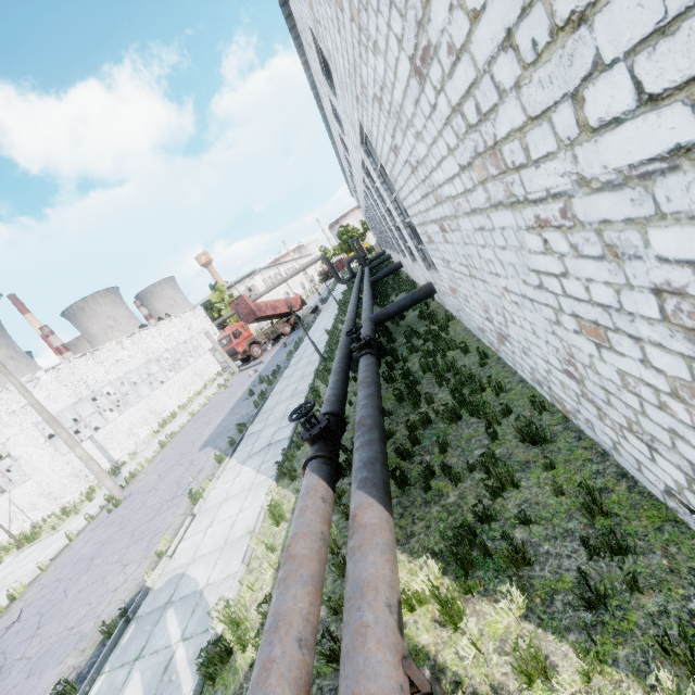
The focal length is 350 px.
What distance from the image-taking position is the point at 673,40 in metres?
1.35

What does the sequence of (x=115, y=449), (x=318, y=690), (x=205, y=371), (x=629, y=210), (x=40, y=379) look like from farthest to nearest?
(x=205, y=371) > (x=115, y=449) > (x=40, y=379) > (x=318, y=690) > (x=629, y=210)

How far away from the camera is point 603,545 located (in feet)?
12.0

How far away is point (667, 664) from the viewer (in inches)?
111

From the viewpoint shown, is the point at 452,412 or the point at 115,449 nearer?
the point at 452,412

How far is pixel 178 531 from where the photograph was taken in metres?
9.93

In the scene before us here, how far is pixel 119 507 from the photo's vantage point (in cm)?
1522

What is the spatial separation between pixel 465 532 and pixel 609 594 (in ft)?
5.82

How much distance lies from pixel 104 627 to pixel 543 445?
32.8 ft

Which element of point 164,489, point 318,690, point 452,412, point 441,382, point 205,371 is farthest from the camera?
point 205,371

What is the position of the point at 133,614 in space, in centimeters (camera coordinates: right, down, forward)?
(-463, 576, 751)

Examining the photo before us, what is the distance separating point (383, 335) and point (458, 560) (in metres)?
11.7

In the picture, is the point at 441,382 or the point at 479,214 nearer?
the point at 479,214

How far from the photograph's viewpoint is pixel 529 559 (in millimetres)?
3979

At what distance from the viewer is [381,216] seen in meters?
21.5

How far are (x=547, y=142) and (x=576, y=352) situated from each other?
242 cm

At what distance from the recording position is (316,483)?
18.6ft

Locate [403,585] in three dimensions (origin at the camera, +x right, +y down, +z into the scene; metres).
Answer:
(0.76, 3.22, 4.69)

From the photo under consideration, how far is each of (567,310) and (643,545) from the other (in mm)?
2580

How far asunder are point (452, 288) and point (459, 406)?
3901 mm

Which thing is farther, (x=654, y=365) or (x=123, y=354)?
(x=123, y=354)

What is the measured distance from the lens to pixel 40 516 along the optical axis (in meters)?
20.9

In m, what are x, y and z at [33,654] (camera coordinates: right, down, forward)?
(-7.64, 7.46, 8.45)
